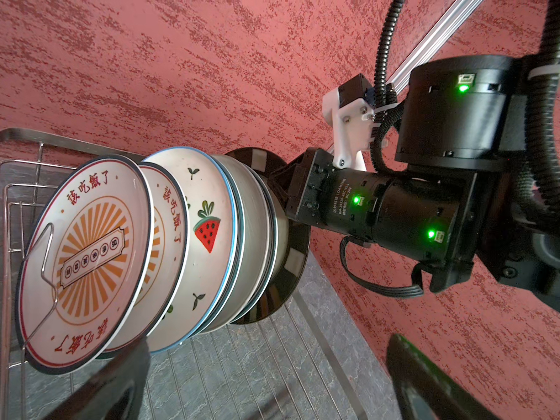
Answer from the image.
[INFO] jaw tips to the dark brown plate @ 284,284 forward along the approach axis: 15.4 cm
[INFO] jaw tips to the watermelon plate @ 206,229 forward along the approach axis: 15.0 cm
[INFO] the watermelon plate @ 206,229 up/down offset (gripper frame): 3.8 cm down
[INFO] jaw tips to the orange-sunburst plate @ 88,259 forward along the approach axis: 11.9 cm
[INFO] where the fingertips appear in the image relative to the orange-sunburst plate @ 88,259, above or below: below
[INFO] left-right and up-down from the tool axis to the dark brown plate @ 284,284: 2.0 cm right; 11.1 cm down
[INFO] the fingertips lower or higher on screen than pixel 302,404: higher
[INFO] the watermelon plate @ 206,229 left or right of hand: left
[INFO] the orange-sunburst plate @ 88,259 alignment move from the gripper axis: 16.8 cm left; 5.0 cm down
